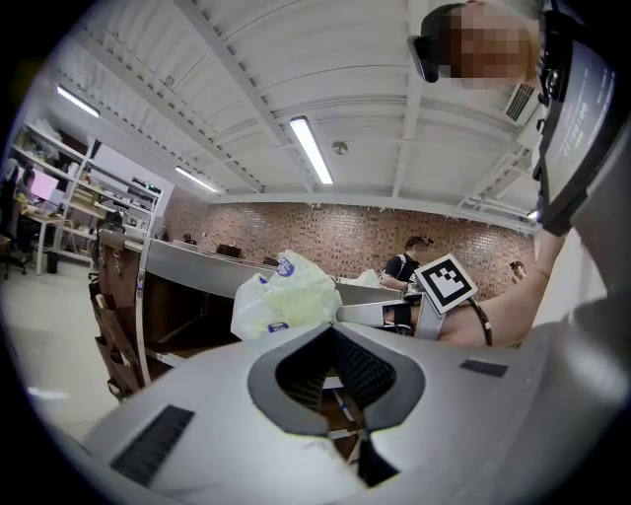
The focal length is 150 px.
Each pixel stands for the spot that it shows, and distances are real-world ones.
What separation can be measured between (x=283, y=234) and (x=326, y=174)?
1452 millimetres

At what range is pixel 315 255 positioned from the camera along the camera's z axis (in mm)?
2676

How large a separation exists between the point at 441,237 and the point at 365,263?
1452mm

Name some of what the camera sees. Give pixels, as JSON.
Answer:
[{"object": "bag", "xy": [282, 295]}]

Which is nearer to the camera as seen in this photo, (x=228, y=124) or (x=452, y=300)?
(x=452, y=300)

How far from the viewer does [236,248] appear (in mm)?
2927

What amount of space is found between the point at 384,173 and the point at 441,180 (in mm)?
988

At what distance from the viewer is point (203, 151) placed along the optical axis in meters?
2.058

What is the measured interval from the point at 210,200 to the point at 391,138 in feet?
15.395

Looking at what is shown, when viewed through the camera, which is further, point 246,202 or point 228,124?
point 246,202

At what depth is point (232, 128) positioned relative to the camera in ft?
5.478

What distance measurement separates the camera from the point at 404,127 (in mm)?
1227

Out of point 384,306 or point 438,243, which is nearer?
point 384,306

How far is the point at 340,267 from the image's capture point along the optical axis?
2537 mm

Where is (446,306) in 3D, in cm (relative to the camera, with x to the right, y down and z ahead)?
(14.0, 6.4, 13.4)

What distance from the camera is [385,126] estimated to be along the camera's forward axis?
1385 mm

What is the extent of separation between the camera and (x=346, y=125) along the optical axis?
151.6 centimetres

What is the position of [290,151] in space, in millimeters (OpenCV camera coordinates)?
(-498, -1533, 2029)
